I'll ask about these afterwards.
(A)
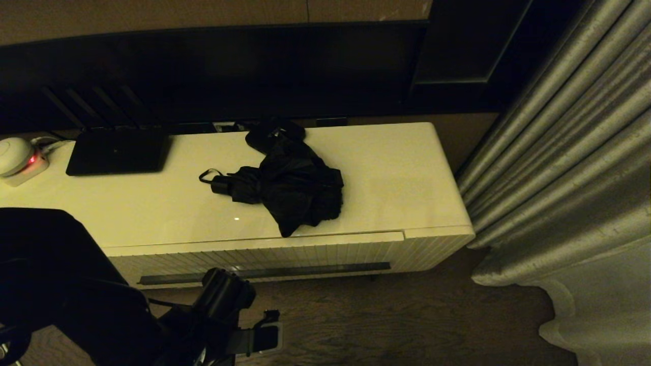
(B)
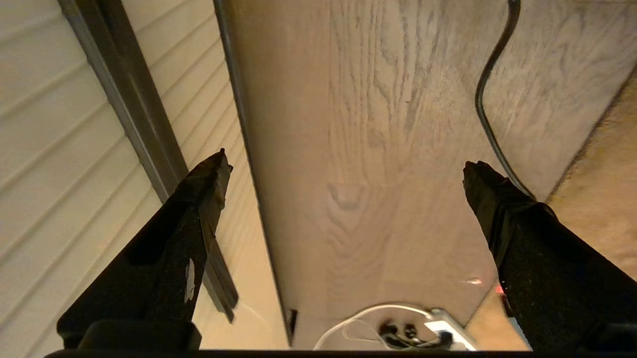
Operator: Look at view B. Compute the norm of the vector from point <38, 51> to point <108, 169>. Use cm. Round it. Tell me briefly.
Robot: Looks like 6 cm.
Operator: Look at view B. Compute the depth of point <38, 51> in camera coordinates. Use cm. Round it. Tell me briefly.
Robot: Roughly 13 cm.
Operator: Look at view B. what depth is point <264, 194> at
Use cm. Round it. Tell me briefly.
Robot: Its depth is about 61 cm.
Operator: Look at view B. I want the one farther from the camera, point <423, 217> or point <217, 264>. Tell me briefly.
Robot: I think point <423, 217>.
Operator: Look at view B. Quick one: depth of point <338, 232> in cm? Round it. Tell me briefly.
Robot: It's roughly 66 cm from the lens.
